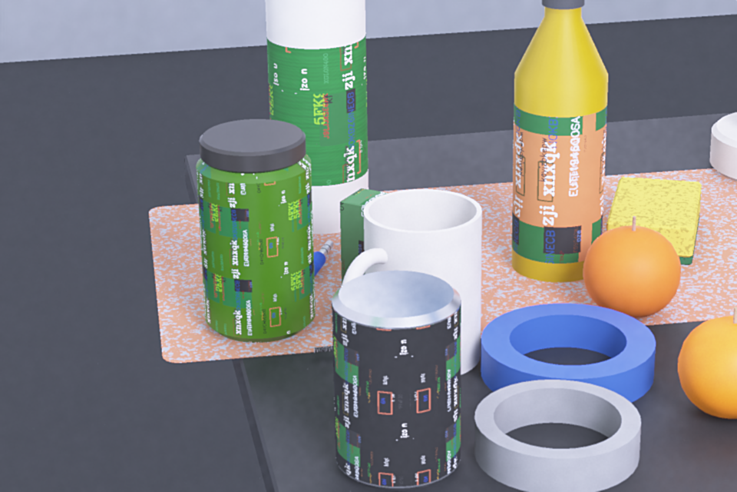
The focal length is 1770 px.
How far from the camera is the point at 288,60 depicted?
1.332 meters

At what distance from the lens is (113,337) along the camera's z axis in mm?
3099

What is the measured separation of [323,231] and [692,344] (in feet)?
1.269

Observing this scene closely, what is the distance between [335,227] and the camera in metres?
1.381

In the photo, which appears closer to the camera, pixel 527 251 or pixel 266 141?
pixel 266 141

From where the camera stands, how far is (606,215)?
1.407 m

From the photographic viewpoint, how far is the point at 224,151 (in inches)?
45.38

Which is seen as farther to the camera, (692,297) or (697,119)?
(697,119)

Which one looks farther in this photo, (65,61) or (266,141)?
(65,61)

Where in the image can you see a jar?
(256,230)

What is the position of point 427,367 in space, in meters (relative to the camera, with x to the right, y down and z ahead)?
(0.033, 0.068, 0.990)

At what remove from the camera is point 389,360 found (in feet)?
3.229

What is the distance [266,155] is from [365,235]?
0.084 metres

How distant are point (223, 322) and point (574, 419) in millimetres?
257

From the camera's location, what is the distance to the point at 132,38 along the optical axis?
469.2 cm

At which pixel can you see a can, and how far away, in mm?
(397, 379), 988 mm

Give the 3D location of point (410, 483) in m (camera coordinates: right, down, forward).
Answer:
(0.024, 0.136, 1.015)

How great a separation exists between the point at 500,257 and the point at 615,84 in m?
3.133

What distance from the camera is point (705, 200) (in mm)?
1434
